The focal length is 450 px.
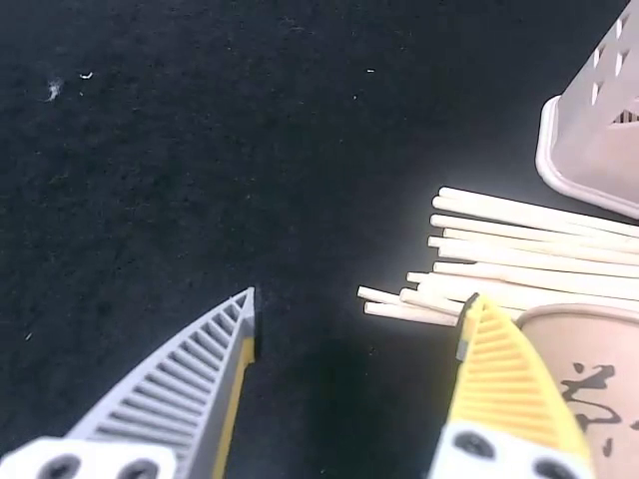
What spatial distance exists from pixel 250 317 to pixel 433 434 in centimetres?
9.5

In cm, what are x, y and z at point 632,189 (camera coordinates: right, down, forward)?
(15.1, -2.1, 21.2)

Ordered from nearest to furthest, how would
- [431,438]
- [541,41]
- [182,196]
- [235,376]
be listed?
1. [235,376]
2. [431,438]
3. [182,196]
4. [541,41]

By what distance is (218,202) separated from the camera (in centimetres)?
20.8

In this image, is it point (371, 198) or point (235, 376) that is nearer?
point (235, 376)

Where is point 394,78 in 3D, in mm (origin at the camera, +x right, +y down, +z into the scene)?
(49, -87, 255)

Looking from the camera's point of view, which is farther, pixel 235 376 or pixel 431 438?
pixel 431 438

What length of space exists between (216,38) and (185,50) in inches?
0.76

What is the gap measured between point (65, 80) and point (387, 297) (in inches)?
7.62

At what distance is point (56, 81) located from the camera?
232 mm

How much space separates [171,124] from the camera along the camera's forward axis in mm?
226

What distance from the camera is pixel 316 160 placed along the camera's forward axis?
0.224 meters

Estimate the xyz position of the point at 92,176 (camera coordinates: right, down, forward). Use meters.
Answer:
(-0.098, -0.026, 0.208)

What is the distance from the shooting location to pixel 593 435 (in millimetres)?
125

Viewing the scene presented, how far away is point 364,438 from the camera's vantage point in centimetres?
16.8

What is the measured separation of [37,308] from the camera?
17.9 cm

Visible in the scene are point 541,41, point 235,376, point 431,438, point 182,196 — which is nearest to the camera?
point 235,376

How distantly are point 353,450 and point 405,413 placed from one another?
0.080ft

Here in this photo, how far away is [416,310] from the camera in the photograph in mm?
188

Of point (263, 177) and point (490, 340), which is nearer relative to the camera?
point (490, 340)

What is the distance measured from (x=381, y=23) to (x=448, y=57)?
0.046 meters

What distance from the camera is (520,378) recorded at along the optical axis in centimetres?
10.0

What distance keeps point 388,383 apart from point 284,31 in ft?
0.661
